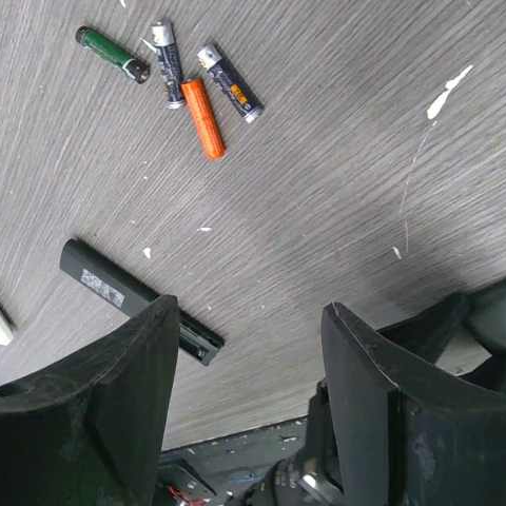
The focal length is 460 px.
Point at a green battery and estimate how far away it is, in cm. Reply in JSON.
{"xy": [93, 41], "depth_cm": 24.1}
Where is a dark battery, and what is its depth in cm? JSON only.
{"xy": [220, 69], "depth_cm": 22.1}
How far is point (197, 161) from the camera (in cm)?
27.2
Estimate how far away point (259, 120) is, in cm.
23.9
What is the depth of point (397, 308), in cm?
27.7
